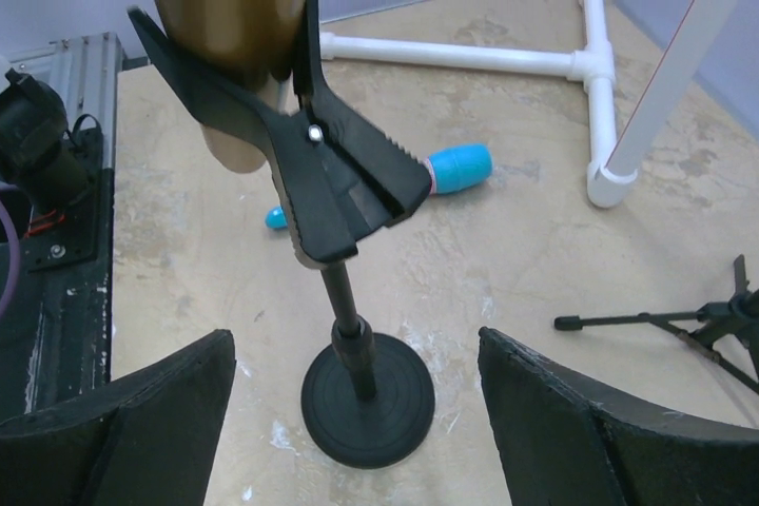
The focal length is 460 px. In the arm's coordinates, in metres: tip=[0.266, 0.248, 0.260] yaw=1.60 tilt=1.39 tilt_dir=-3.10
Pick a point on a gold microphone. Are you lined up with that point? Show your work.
Gold microphone: pixel (236, 32)
Going straight down, the gripper lands at: (355, 340)
Offset right in the picture ≈ -0.024 m
Offset up in the picture ≈ 0.050 m
Picture right, in the arm's axes = (cos(yaw), sin(yaw)) = (cos(1.60), sin(1.60)) = (-0.029, 1.000)
Picture up, in the arm's axes = (-sin(yaw), cos(yaw)) = (-1.000, -0.029)
Move = offset right · picture right + offset up · picture up = -0.024 · (-0.029, 1.000) + 0.050 · (-1.000, -0.029) = (-0.049, -0.025) m
New position = tip + move = (0.266, 0.248) + (-0.049, -0.025) = (0.217, 0.223) m
Length of the move = √((-0.049)² + (-0.025)²) = 0.055 m
Lined up (within 0.02 m)? 0.055 ≥ 0.02, so no
